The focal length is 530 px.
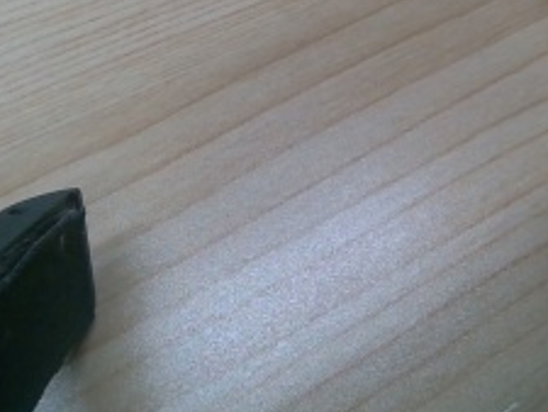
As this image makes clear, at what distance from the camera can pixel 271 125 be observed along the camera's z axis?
120 millimetres

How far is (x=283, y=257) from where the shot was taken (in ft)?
0.355

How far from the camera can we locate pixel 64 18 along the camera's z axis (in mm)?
132

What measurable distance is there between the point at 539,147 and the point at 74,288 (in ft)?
0.327

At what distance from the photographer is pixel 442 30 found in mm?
129

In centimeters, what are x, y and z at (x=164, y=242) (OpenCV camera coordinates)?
(-2.2, 0.7, 11.0)

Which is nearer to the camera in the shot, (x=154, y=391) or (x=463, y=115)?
(x=154, y=391)

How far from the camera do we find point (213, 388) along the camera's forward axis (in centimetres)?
9.9

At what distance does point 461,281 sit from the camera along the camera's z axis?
0.346 ft

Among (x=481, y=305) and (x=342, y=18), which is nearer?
(x=481, y=305)

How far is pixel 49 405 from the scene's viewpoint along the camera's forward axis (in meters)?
0.098

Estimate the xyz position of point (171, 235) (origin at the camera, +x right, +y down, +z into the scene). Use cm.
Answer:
(-2.1, 0.6, 11.0)

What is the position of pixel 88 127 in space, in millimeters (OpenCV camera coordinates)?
(-42, -18, 120)

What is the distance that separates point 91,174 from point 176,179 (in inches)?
0.74

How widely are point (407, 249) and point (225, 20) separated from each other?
2.84 inches

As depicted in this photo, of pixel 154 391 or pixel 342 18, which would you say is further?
pixel 342 18

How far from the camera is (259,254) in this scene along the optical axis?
0.356 ft

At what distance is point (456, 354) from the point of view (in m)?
0.100

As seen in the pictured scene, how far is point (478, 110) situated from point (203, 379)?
0.274 ft

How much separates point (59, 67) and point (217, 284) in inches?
2.62
